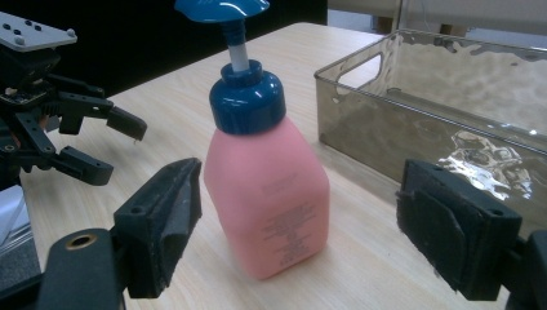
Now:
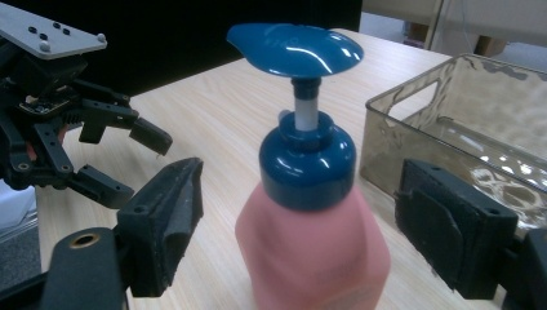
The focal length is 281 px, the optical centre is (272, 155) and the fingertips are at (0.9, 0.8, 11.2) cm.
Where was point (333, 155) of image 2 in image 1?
[264, 89]
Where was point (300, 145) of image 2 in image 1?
[238, 83]
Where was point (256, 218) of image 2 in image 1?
[215, 155]
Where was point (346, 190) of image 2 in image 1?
[278, 117]
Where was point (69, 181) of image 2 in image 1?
[52, 161]
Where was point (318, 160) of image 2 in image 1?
[253, 93]
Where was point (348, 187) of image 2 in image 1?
[281, 115]
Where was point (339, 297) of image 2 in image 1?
[287, 211]
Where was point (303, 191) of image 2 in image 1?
[244, 117]
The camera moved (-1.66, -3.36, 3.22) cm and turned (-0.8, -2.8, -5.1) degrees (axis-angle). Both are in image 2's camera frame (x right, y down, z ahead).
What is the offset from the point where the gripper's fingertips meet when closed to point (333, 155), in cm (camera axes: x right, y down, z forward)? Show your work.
Match in image 1: (264, 89)
Lens distortion: small
Without the rotation = (264, 89) rotated by (0.8, 2.8, 5.1) degrees = (284, 85)
Disparity in y = 85 − 155 = -70 px
Pixels from centre = 85 − 155 = -70 px
Depth = (focal length × move down − pixels from centre × move ahead) / disparity = (281 × (-3.36) − (-70) × 3.22) / (-70) = (-944.16 − (-225.4)) / (-70) = -718.76 / (-70) = 10.3 cm
Right of the camera = (x − centre x) × depth / focal length = (333 − 272) × 10.3 / 281 = 2.2 cm
Down from the camera = (y − centre y) × depth / focal length = (155 − 155) × 10.3 / 281 = 0.0 cm
Offset = (right, down, depth) − fingertips = (2.2, 0.0, 10.3) − (0.9, 0.8, 11.2) = (1.3, -0.8, -0.9) cm
Between the fingers? maybe
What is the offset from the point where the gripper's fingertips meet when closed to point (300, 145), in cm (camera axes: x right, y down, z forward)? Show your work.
Match in image 1: (238, 83)
Lens distortion: small
Without the rotation = (238, 83) rotated by (0.8, 2.8, 5.1) degrees = (258, 77)
Disparity in y = 77 − 145 = -68 px
Pixels from centre = 77 − 155 = -78 px
Depth = (focal length × move down − pixels from centre × move ahead) / disparity = (281 × (-3.36) − (-78) × 3.22) / (-68) = (-944.16 − (-251.16)) / (-68) = -693 / (-68) = 10.2 cm
Right of the camera = (x − centre x) × depth / focal length = (300 − 272) × 10.2 / 281 = 1.0 cm
Down from the camera = (y − centre y) × depth / focal length = (145 − 155) × 10.2 / 281 = -0.4 cm
Offset = (right, down, depth) − fingertips = (1.0, -0.4, 10.2) − (0.9, 0.8, 11.2) = (0.1, -1.2, -1.0) cm
Between the fingers? maybe
